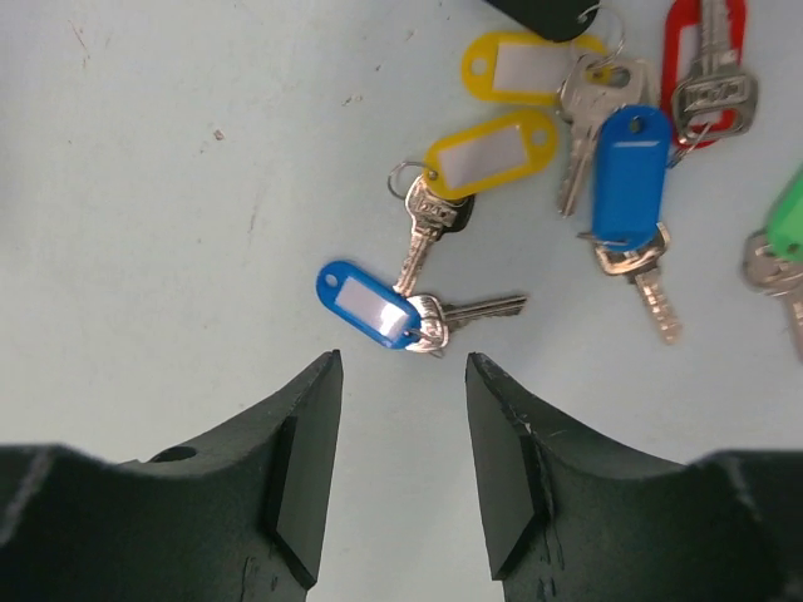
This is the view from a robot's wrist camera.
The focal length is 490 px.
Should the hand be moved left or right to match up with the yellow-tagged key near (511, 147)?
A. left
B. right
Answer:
B
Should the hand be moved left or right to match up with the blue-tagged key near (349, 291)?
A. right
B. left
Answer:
B
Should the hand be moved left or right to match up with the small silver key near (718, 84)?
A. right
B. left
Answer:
A
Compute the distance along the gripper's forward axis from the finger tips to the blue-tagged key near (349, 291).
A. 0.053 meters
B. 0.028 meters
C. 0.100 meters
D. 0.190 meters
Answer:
A
